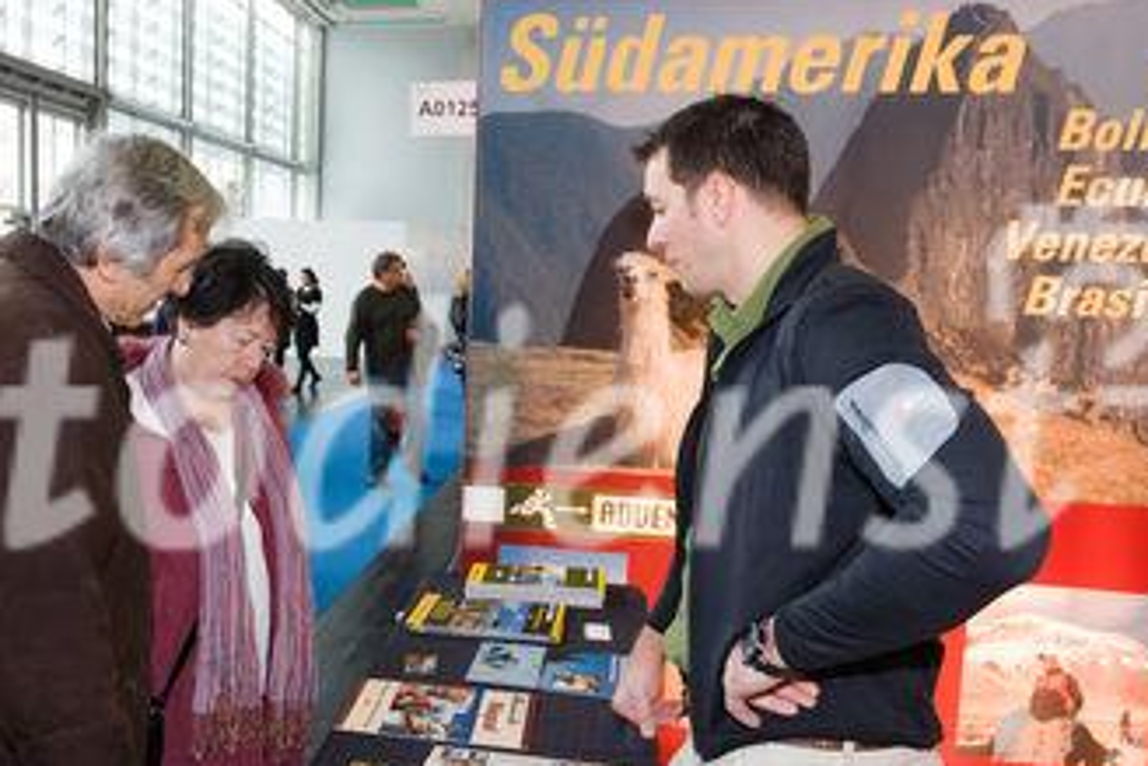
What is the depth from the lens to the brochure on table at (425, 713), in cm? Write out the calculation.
Edges: (351, 704), (530, 721)
Actual size across the line of sight ≈ 26.6 cm
Apparent size = √((530 − 351)² + (721 − 704)²) = 180 px
Focal length ≈ 1130 px
Depth = focal length × actual size / apparent size = 1130 × 26.6 / 180 = 167.0 cm
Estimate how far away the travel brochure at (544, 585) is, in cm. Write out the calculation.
Edges: (465, 579), (606, 589)
Actual size across the line of sight ≈ 29.7 cm
Apparent size = √((606 − 465)² + (589 − 579)²) = 141 px
Depth = focal length × actual size / apparent size = 1130 × 29.7 / 141 = 238.0 cm
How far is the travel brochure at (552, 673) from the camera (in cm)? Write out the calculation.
Edges: (472, 659), (618, 675)
Actual size across the line of sight ≈ 24.4 cm
Apparent size = √((618 − 472)² + (675 − 659)²) = 147 px
Depth = focal length × actual size / apparent size = 1130 × 24.4 / 147 = 187.6 cm
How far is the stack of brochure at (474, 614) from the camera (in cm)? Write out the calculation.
Edges: (403, 613), (565, 625)
Actual size across the line of sight ≈ 30.5 cm
Apparent size = √((565 − 403)² + (625 − 613)²) = 162 px
Depth = focal length × actual size / apparent size = 1130 × 30.5 / 162 = 212.7 cm
